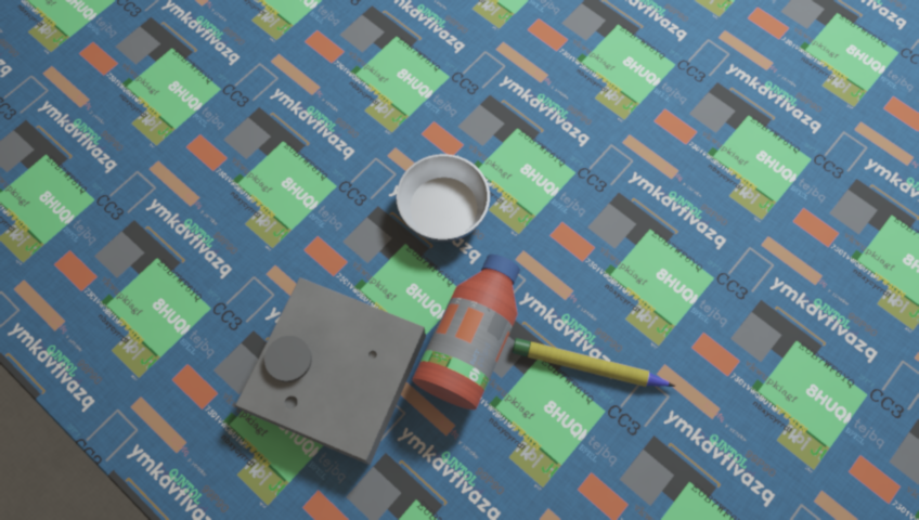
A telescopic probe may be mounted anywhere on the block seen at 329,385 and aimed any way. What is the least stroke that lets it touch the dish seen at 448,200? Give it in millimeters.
74 millimetres
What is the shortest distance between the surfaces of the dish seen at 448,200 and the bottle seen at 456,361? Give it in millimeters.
27 millimetres
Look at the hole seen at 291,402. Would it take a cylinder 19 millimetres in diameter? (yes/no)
no
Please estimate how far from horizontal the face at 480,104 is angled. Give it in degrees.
0°
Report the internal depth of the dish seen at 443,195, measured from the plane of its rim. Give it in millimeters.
25 millimetres
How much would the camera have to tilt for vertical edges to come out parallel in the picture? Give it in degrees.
70°
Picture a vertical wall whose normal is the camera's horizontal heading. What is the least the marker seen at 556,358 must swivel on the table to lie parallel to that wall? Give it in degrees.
15°
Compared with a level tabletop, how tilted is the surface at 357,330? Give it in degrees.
0°
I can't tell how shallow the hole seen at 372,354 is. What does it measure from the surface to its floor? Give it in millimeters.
3 millimetres
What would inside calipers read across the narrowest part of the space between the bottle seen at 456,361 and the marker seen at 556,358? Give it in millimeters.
9 millimetres
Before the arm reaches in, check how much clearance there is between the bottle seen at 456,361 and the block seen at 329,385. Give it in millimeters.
8 millimetres
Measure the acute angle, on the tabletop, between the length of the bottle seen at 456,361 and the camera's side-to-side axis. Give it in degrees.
66°
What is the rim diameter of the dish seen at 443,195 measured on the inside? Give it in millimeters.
77 millimetres
